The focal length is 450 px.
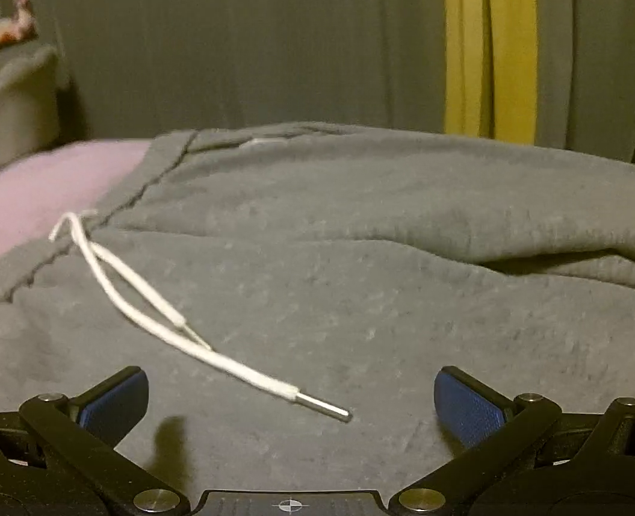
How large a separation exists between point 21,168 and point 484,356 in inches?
23.63

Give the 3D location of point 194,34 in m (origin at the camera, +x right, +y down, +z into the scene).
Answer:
(-0.291, -0.550, 0.963)

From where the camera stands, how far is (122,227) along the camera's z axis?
0.280 meters

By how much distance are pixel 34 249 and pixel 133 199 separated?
0.085 metres

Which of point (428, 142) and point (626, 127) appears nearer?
point (428, 142)

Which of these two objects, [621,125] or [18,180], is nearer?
[18,180]

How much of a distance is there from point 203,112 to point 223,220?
0.899 m

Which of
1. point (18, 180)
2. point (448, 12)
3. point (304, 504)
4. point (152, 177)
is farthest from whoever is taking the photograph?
point (448, 12)

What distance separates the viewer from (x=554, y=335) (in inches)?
6.77

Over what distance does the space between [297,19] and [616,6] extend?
72.2 centimetres

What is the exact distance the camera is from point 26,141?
1.052 m

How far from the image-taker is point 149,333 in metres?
0.210

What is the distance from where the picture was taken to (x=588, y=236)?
18.2 centimetres

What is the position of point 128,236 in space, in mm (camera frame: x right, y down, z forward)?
(-119, -14, 263)

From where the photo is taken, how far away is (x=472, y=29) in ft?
2.647

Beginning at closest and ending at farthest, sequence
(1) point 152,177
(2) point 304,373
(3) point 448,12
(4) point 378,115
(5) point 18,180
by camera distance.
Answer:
(2) point 304,373
(1) point 152,177
(5) point 18,180
(3) point 448,12
(4) point 378,115

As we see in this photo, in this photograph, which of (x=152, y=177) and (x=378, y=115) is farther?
(x=378, y=115)

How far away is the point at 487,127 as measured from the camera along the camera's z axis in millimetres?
928

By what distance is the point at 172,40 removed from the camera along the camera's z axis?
3.236 ft

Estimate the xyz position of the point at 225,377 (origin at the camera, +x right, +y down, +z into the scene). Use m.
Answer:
(-0.039, 0.052, 0.186)

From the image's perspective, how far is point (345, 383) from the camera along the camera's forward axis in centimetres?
17.8

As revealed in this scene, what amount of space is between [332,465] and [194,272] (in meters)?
0.139

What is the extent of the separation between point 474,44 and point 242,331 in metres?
0.865
